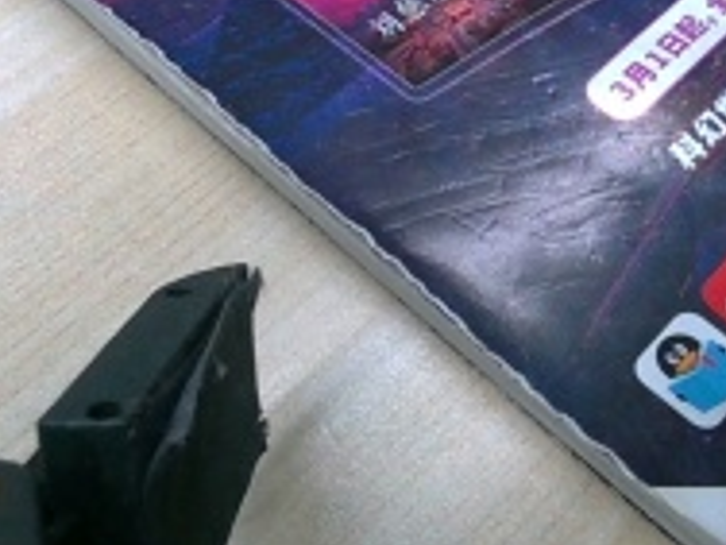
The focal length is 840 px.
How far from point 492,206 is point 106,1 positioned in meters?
0.076

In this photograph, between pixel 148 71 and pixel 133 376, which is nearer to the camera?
pixel 133 376

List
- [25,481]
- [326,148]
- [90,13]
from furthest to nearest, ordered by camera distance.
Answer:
[90,13] → [326,148] → [25,481]

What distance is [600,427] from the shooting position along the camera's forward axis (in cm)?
10.3

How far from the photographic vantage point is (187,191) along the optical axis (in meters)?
0.137

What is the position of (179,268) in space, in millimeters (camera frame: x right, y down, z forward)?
(-27, -1, 130)

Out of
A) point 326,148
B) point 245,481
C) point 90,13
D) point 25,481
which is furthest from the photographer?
point 90,13

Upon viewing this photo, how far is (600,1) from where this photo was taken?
0.136 meters

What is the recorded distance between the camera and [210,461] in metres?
0.082

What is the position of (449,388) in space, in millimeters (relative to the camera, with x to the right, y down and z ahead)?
(12, 16, 117)

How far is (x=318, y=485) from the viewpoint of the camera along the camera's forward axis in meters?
0.113

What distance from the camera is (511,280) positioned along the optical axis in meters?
0.115

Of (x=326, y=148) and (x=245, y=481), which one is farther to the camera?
(x=326, y=148)

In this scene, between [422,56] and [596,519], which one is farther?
[422,56]

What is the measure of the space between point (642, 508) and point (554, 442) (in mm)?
14

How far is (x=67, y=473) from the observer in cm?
6.7

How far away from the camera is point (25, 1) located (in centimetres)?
16.0

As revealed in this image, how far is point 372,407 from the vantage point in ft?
0.384

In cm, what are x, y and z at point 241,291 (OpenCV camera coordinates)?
(-1.3, 0.2, 9.3)

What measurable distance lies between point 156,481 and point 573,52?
0.096 m

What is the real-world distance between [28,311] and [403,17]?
7.5 centimetres

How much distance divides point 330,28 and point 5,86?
58 mm

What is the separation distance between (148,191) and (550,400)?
0.072 m
